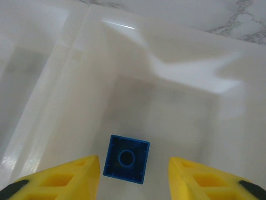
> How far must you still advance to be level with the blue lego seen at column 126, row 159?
3.0 cm.
